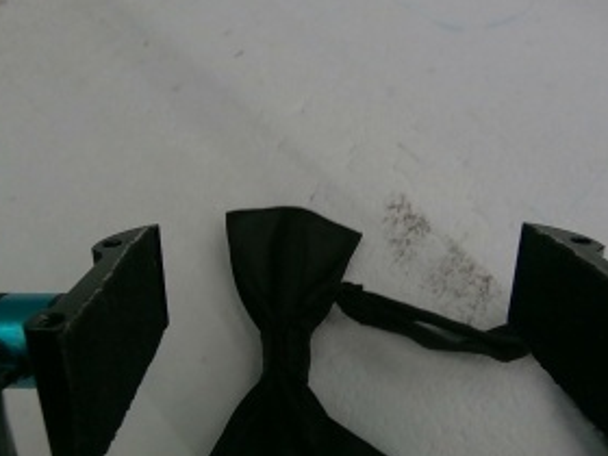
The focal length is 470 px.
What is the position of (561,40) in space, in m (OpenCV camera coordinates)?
(0.117, -0.086, 0.219)

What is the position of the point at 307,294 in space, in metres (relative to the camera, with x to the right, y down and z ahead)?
(0.001, 0.022, 0.156)

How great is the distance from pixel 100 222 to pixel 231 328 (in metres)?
0.07

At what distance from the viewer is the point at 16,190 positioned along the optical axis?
0.18 m

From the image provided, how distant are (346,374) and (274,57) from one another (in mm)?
141

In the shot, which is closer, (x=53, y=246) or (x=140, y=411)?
(x=140, y=411)

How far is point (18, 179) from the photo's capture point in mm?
186

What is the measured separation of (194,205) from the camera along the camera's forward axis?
18.1cm

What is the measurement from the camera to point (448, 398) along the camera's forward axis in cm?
15.1

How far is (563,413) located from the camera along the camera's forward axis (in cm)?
15.0

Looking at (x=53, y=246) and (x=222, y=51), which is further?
(x=222, y=51)

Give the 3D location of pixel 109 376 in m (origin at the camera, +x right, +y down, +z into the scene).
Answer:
(-0.032, 0.024, 0.075)

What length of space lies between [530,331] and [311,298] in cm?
7.2

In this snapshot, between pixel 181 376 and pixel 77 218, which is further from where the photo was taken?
pixel 77 218

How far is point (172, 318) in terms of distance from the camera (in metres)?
0.16

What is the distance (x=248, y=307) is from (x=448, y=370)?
6.9 centimetres

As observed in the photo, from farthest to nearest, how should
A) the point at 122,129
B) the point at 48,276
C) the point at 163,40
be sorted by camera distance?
1. the point at 163,40
2. the point at 122,129
3. the point at 48,276

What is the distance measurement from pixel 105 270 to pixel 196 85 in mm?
146

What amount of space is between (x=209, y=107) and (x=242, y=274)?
0.08 meters

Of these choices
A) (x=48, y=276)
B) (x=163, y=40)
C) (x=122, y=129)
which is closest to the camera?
(x=48, y=276)

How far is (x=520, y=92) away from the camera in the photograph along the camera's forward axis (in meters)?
0.21

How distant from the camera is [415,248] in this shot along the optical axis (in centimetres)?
17.4

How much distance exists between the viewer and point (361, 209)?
0.18m
